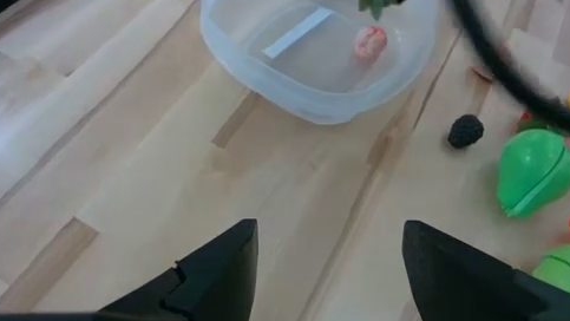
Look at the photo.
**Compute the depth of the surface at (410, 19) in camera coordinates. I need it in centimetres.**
36.4 cm.

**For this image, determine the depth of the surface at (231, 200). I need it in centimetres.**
26.8 cm.

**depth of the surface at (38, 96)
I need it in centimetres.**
30.0 cm.

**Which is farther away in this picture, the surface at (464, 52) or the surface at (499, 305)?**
The surface at (464, 52).

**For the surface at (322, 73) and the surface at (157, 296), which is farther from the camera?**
The surface at (322, 73).

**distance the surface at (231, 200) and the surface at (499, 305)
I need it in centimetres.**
21.9 cm.

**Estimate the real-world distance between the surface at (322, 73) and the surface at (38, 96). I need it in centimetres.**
22.5 cm.

